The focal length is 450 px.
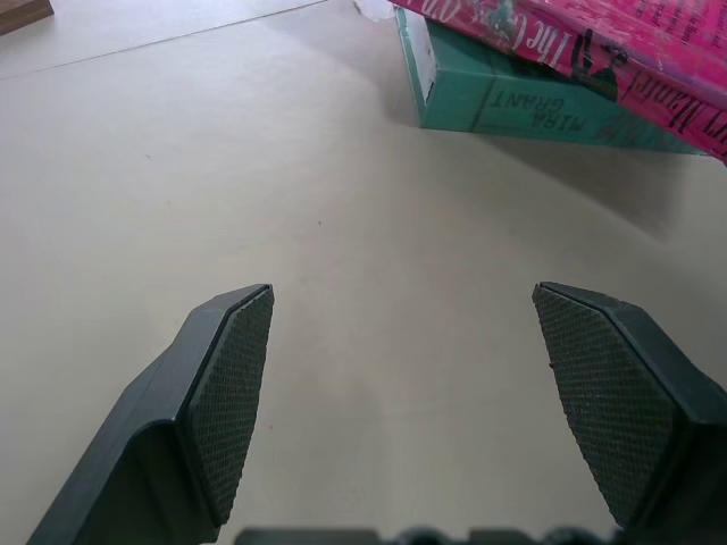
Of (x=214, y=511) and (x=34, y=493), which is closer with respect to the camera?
(x=214, y=511)

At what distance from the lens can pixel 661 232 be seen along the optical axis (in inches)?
8.68

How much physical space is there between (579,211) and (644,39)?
0.08m

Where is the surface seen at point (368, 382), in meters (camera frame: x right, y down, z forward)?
(0.002, 0.037, 0.153)

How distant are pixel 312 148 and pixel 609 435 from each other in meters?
0.17

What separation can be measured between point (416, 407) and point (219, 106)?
0.546 feet

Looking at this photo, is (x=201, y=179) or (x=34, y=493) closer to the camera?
(x=34, y=493)

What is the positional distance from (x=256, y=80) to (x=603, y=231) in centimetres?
18.9

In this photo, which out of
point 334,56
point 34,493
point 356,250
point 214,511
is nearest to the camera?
point 214,511

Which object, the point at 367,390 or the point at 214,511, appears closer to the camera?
the point at 214,511

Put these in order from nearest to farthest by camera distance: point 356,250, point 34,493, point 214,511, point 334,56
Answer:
point 214,511 < point 34,493 < point 356,250 < point 334,56

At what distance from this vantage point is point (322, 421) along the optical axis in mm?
142

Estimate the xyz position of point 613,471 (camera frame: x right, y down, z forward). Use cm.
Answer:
(4.1, 3.3, 7.3)

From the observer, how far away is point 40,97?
19.9 cm

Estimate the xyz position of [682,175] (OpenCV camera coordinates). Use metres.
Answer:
(0.177, -0.055, 0.247)

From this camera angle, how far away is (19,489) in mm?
119

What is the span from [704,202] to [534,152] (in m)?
0.10

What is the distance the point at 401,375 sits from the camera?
15.6 centimetres

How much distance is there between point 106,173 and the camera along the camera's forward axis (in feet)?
0.60

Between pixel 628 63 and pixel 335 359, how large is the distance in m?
0.17

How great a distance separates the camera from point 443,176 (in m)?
0.21

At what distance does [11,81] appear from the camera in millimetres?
202

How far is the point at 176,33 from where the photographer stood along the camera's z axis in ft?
0.79
